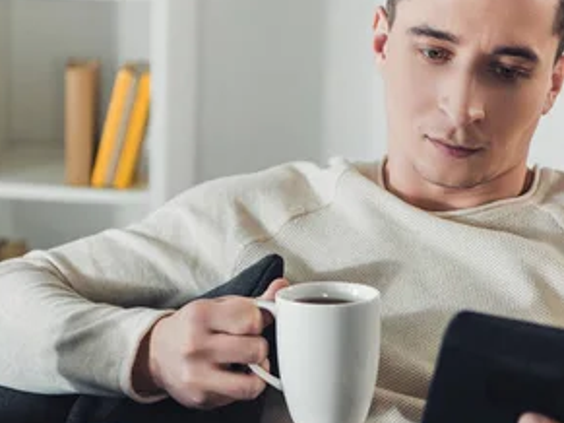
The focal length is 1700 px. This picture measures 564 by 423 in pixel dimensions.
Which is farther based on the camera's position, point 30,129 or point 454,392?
point 30,129

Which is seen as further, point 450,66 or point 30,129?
point 30,129

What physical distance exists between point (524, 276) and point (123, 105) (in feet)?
4.84

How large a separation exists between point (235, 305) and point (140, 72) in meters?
1.62

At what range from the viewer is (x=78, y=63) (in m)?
3.32

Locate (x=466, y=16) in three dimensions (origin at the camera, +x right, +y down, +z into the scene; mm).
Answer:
(185, -195, 1710)

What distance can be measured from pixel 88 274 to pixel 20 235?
1681 millimetres

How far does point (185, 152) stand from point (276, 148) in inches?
9.2

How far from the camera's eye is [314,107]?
332 cm

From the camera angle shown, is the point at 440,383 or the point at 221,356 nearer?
the point at 440,383

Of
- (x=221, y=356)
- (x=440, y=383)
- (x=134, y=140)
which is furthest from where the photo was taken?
(x=134, y=140)

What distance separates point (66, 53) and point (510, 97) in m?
1.77

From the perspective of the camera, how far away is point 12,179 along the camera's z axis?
3.13 metres

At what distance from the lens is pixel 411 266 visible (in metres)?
1.74

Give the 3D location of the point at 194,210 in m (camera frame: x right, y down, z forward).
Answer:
(-0.09, 0.00, 1.83)

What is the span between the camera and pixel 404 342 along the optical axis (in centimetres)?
172

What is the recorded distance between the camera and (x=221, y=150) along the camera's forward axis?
11.0 ft

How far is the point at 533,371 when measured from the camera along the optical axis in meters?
1.25

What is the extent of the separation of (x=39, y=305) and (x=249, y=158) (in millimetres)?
1637

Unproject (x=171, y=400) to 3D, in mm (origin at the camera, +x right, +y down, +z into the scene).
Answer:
(-109, 187, 1677)

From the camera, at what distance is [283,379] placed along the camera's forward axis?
1447 millimetres

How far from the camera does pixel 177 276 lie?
5.93 feet

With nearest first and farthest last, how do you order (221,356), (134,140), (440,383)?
(440,383)
(221,356)
(134,140)
